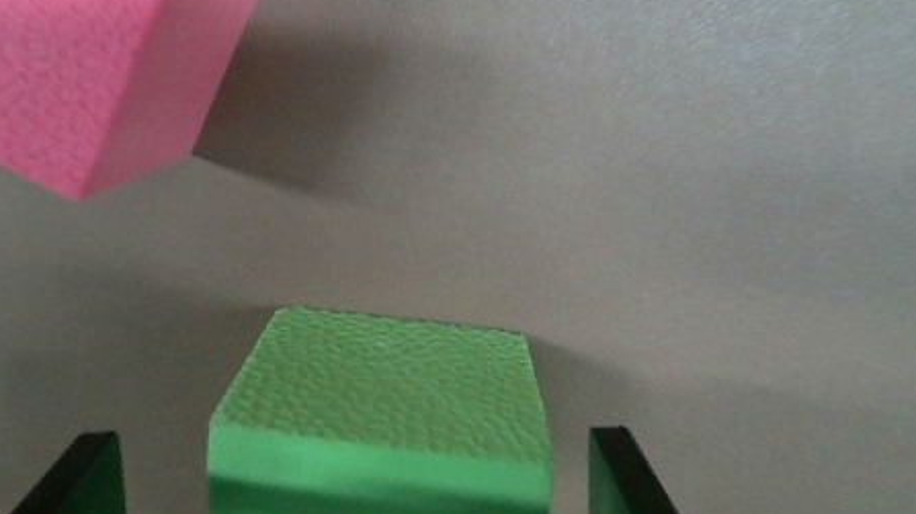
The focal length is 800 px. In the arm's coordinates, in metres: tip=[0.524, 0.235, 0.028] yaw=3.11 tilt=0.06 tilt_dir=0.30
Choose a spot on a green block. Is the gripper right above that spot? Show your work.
Green block: at (376, 480)
Going straight down, the gripper lands at: (358, 441)
Gap right in the picture ≈ 0.007 m
Gap up in the picture ≈ 0.010 m (measured parallel to the ground, though from here the point appears below the landing spot)
Picture right, in the arm's axes = (cos(yaw), sin(yaw)) = (cos(3.11), sin(3.11)) = (-1.000, 0.032)
Picture up, in the arm's axes = (-sin(yaw), cos(yaw)) = (-0.032, -1.000)
Move = gap right * picture right + gap up * picture up = 0.007 * (-1.000, 0.032) + 0.010 * (-0.032, -1.000) = (-0.007, -0.010) m
Goal = tip + move = (0.524, 0.235) + (-0.007, -0.010) = (0.517, 0.225) m
Length of the move = sqrt((-0.007)^2 + (-0.010)^2) = 0.012 m
Lined up (within 0.02 m)? 0.012 < 0.02, so yes
